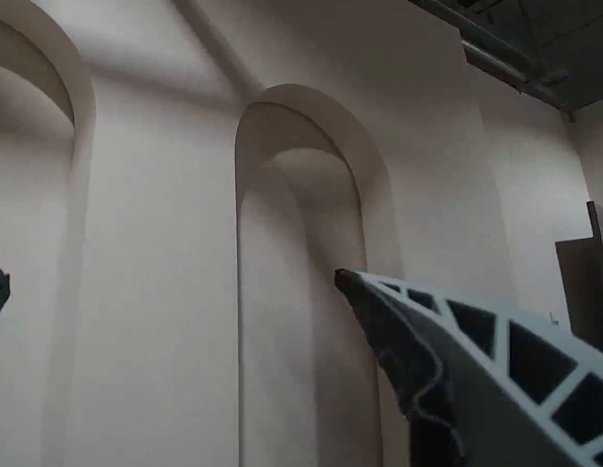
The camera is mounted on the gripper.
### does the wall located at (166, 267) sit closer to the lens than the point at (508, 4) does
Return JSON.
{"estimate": true}

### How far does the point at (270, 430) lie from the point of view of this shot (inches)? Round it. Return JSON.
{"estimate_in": 71}

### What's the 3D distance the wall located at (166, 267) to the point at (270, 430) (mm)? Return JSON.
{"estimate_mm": 717}

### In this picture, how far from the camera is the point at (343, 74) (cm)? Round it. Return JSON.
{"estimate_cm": 222}

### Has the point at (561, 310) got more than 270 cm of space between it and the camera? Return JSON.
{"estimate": true}

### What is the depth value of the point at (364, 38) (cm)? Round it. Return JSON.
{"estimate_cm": 241}

